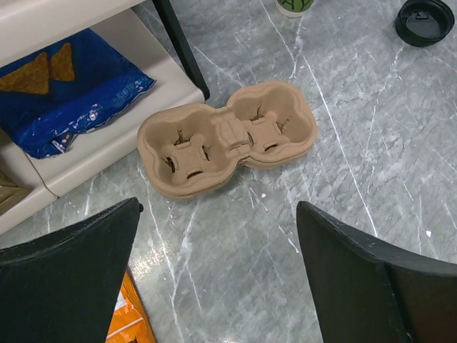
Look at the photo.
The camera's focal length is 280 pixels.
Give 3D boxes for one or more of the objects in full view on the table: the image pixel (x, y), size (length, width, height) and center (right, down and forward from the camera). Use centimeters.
- brown cardboard cup carrier: [188, 151], [21.1, 10.7, 7.1], [0.0, -3.3, 36.2] cm

